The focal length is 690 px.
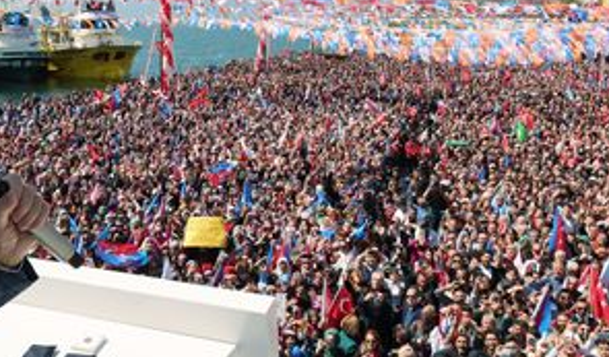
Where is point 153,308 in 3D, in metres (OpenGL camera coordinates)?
(-0.47, -0.41, -2.23)

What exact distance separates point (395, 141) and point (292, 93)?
11.0 m

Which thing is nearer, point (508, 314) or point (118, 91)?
point (508, 314)

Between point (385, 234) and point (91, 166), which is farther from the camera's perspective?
point (91, 166)

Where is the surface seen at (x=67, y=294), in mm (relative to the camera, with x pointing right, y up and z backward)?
(-779, -381, -2351)

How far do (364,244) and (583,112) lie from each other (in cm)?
1389

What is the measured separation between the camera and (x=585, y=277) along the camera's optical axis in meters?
8.77

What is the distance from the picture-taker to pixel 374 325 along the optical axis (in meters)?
8.30

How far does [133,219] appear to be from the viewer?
13143 mm

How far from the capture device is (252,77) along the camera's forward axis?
3481 cm

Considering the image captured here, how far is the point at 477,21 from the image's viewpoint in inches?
886

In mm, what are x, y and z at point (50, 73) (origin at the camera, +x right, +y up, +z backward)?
(-20281, 8499, -56861)

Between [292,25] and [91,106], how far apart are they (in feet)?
26.7

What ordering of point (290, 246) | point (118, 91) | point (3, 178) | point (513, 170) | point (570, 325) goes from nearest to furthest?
point (3, 178)
point (570, 325)
point (290, 246)
point (513, 170)
point (118, 91)

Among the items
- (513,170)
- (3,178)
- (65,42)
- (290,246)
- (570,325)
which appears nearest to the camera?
(3,178)

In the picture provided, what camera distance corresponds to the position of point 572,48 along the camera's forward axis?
898 inches

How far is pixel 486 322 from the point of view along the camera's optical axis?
761 centimetres

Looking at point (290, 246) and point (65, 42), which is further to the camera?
point (65, 42)

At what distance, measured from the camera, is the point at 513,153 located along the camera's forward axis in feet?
55.9

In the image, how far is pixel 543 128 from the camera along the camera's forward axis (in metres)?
19.6

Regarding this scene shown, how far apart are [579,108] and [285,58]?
27912mm

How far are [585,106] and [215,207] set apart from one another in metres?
14.7

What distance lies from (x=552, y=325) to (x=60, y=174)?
12.3 metres
